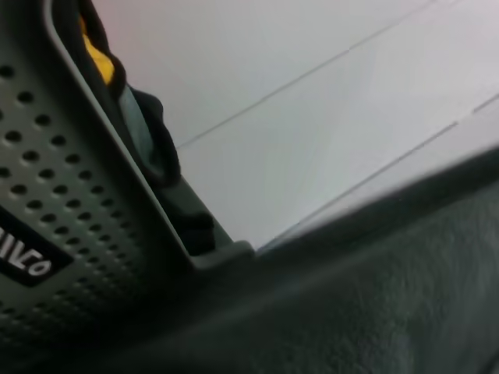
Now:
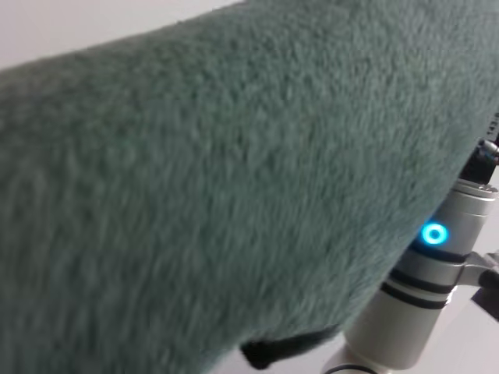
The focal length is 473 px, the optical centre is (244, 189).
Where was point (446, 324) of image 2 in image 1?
out of view
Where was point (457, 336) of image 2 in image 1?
out of view
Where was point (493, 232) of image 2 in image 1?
out of view
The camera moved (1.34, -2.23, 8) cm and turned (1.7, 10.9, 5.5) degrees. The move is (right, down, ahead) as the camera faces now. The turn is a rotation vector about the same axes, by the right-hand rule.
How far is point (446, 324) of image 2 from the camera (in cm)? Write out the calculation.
In image 1: out of view, so can't triangulate
Depth by eye ≈ 82.2 cm
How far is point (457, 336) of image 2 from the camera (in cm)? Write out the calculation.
In image 1: out of view, so can't triangulate
Depth by eye ≈ 110.6 cm
